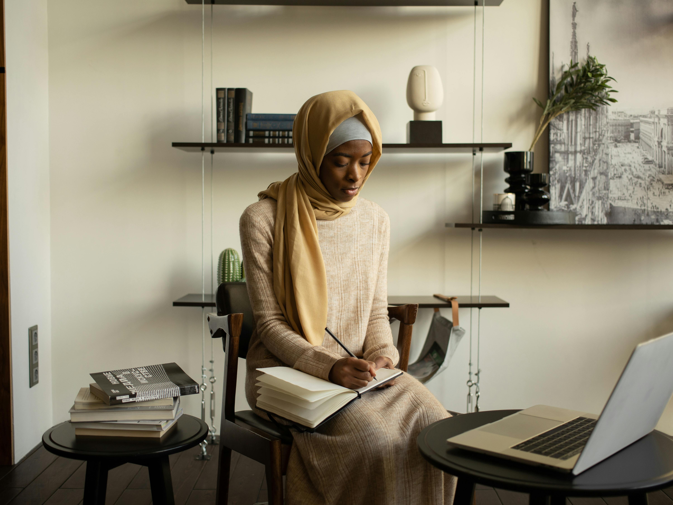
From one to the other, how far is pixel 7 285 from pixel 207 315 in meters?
0.95

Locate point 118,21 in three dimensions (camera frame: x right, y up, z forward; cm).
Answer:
(-99, 105, 257)

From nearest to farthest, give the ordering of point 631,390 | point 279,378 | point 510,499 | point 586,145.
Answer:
point 631,390
point 279,378
point 510,499
point 586,145

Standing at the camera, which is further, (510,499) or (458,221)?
(458,221)

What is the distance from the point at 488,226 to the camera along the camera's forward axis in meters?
2.41

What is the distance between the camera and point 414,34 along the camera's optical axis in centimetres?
258

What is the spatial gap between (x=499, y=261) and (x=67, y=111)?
212cm

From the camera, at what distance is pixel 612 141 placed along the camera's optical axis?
2.54 m

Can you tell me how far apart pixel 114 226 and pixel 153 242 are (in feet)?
0.62

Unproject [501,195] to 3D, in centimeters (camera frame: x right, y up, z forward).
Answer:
(73, 25, 245)

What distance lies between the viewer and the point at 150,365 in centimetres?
228

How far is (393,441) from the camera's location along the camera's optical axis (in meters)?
1.22

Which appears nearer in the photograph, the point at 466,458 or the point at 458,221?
the point at 466,458

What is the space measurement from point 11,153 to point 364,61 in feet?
5.07

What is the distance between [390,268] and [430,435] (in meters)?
1.66

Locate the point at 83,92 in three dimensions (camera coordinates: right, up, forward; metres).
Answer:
(-1.16, 0.73, 2.58)

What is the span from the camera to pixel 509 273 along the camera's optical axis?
264cm

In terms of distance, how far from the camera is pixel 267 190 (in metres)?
1.76

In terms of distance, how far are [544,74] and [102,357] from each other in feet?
8.02

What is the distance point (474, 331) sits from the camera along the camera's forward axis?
2.66 metres

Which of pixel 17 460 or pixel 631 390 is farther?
pixel 17 460

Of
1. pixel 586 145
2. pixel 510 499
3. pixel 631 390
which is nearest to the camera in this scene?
pixel 631 390

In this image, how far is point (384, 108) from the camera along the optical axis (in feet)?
8.48
